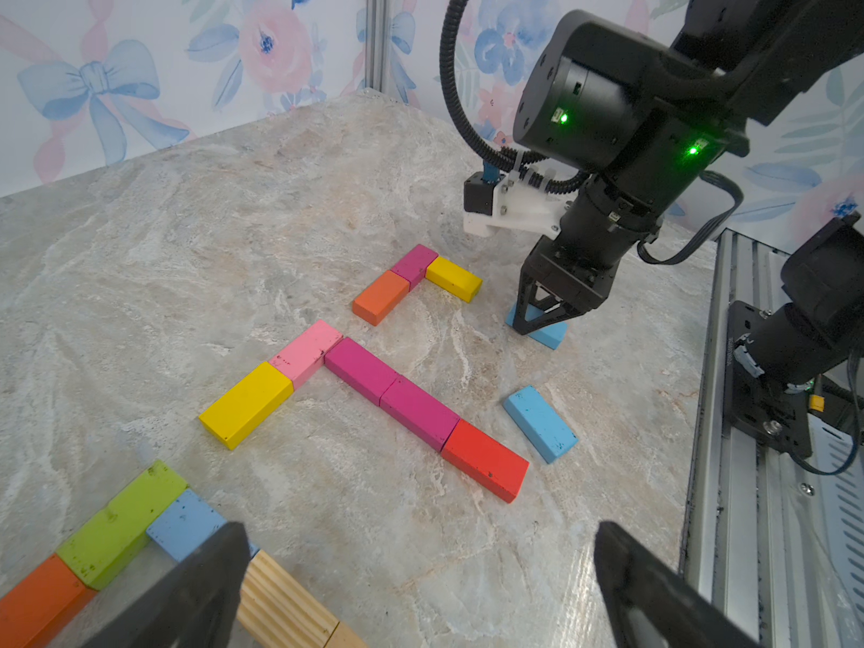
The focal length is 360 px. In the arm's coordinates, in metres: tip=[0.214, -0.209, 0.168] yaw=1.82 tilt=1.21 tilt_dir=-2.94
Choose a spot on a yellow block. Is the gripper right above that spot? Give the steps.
Yellow block: pixel (237, 412)
Spot straight below the gripper: (388, 618)
Offset right in the image ≈ -0.117 m
Offset up in the image ≈ 0.110 m
Image right, in the arm's axes = (cos(yaw), sin(yaw)) = (cos(1.82), sin(1.82)) = (-0.247, 0.969)
Image up, in the arm's axes = (-sin(yaw), cos(yaw)) = (-0.969, -0.247)
Move = offset right × image right + offset up × image up = -0.117 × (-0.247, 0.969) + 0.110 × (-0.969, -0.247) = (-0.078, -0.141) m
Goal = tip + move = (0.214, -0.209) + (-0.078, -0.141) = (0.136, -0.350) m
Distance to move = √((-0.078)² + (-0.141)²) = 0.161 m
Lined up (within 0.02 m)? 0.161 ≥ 0.02, so no
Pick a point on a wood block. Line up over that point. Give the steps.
Wood block: pixel (111, 538)
Spot straight below the gripper: (388, 618)
Offset right in the image ≈ -0.161 m
Offset up in the image ≈ 0.031 m
Image right, in the arm's axes = (cos(yaw), sin(yaw)) = (cos(1.82), sin(1.82)) = (-0.247, 0.969)
Image up, in the arm's axes = (-sin(yaw), cos(yaw)) = (-0.969, -0.247)
Move = offset right × image right + offset up × image up = -0.161 × (-0.247, 0.969) + 0.031 × (-0.969, -0.247) = (0.010, -0.164) m
Goal = tip + move = (0.214, -0.209) + (0.010, -0.164) = (0.224, -0.373) m
Distance to move = √(0.010² + (-0.164)²) = 0.164 m
Already lined up (within 0.02 m)? 0.164 ≥ 0.02, so no
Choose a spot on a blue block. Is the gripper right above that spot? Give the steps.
Blue block: pixel (535, 417)
Spot straight below the gripper: (388, 618)
Offset right in the image ≈ 0.113 m
Offset up in the image ≈ 0.125 m
Image right, in the arm's axes = (cos(yaw), sin(yaw)) = (cos(1.82), sin(1.82)) = (-0.247, 0.969)
Image up, in the arm's axes = (-sin(yaw), cos(yaw)) = (-0.969, -0.247)
Move = offset right × image right + offset up × image up = 0.113 × (-0.247, 0.969) + 0.125 × (-0.969, -0.247) = (-0.149, 0.079) m
Goal = tip + move = (0.214, -0.209) + (-0.149, 0.079) = (0.065, -0.130) m
Distance to move = √((-0.149)² + 0.079²) = 0.169 m
Lined up (within 0.02 m)? 0.169 ≥ 0.02, so no
